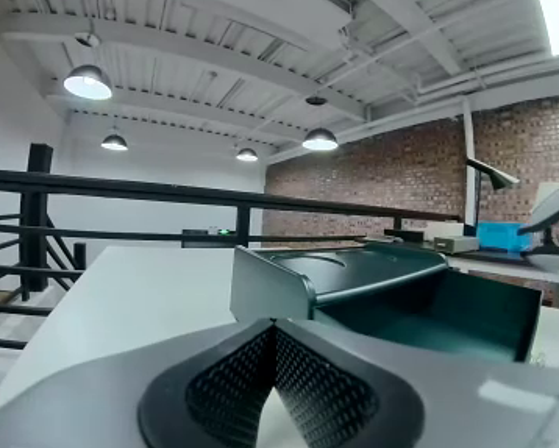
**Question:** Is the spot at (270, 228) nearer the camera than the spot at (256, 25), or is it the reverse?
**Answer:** the spot at (256, 25)

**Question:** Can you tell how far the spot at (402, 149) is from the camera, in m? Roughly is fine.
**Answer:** 3.9 meters

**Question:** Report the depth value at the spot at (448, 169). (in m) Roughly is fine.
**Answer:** 3.3 meters

